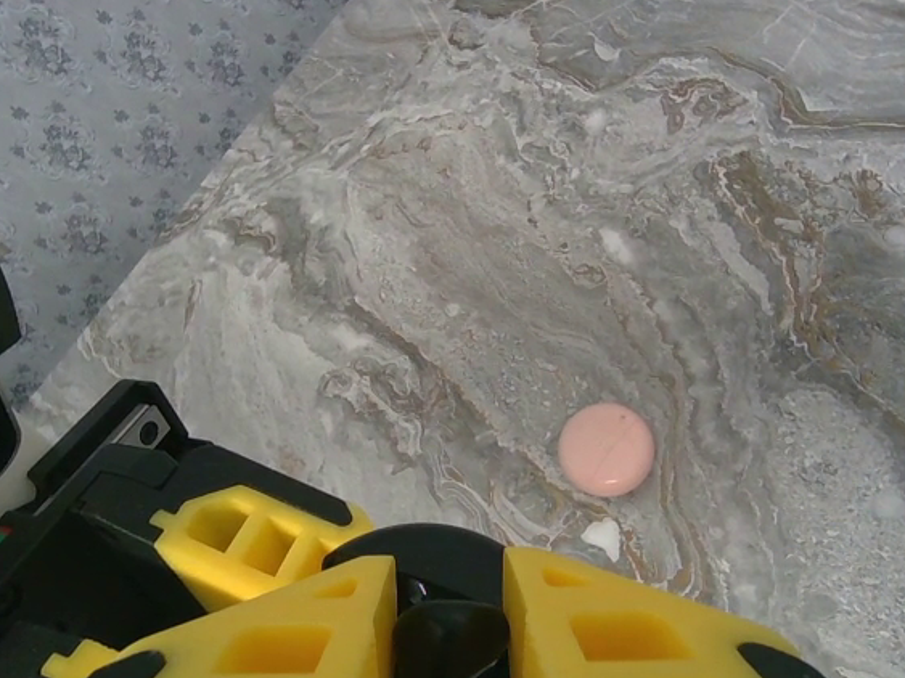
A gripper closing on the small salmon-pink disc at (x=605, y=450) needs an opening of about 5 cm.
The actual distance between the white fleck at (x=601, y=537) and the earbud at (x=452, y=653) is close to 26 cm.
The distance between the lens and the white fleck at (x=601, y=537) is 32 cm.
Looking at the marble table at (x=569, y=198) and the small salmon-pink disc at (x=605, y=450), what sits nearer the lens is the small salmon-pink disc.
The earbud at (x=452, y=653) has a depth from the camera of 8 cm.
